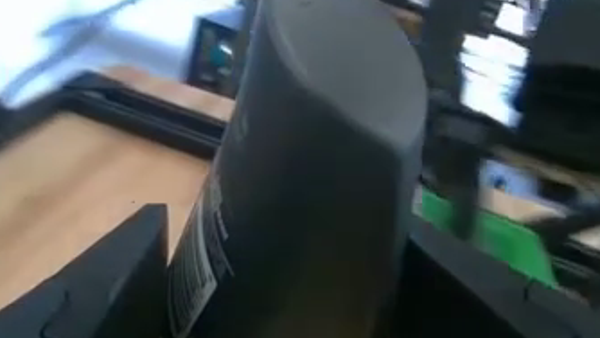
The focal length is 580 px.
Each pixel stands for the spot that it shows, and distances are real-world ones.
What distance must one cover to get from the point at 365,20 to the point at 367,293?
0.041 m

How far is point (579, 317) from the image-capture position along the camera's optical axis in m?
0.071

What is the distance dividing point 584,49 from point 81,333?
0.230 m

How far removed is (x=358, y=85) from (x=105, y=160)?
1.764 feet

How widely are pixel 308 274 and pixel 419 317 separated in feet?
0.065

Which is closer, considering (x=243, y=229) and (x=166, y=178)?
(x=243, y=229)

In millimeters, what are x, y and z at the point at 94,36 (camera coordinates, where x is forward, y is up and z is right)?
(3357, 799, -1247)

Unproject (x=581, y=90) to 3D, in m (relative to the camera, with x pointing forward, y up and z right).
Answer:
(0.267, 0.035, 0.120)

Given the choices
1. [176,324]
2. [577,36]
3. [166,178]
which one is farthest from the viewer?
[166,178]

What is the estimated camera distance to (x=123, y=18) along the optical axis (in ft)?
12.254

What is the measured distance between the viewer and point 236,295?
84 millimetres

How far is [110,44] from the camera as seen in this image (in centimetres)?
326.8

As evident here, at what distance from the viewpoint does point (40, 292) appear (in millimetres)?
67

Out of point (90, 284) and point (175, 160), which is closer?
point (90, 284)

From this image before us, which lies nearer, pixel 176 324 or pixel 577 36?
pixel 176 324

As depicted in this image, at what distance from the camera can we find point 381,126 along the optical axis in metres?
0.075

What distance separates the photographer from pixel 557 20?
0.240 metres

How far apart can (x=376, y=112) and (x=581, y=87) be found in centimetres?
22.1

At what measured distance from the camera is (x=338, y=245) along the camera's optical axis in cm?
7.9

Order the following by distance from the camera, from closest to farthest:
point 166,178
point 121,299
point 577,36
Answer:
point 121,299
point 577,36
point 166,178

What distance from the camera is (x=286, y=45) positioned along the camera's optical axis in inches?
3.01

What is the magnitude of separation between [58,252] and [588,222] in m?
0.495

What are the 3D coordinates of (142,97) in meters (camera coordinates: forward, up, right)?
(0.691, 0.087, -0.193)
